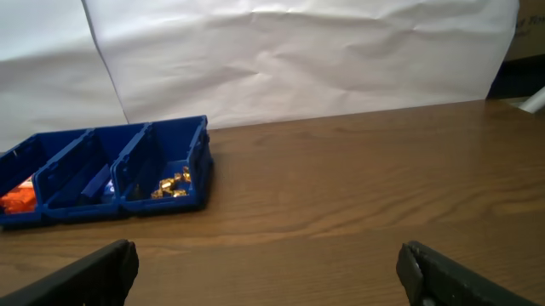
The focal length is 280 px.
Of the two, the point at [273, 250] and the point at [53, 84], the farther is the point at [53, 84].
In this image, the depth of the white paper backdrop at [281, 59] is roughly 55.1 centimeters.
The real-world distance between the point at [296, 167] and the white paper backdrop at [281, 59] is approximately 23.0 centimeters.
As the crow flies, the point at [217, 100] to the blue three-compartment tray at [200, 161] is 22.5 centimeters.
Relative to the camera, the blue three-compartment tray at [200, 161] sits at a depth of 39.7 centimeters.
The point at [296, 167] sits deeper in the scene than the point at [456, 292], by 38.6 centimeters.
Of the point at [201, 172] and the point at [217, 100], the one farther from the camera is the point at [217, 100].
The distance from the camera to the orange candy at [15, 201] is 37.6 centimeters.
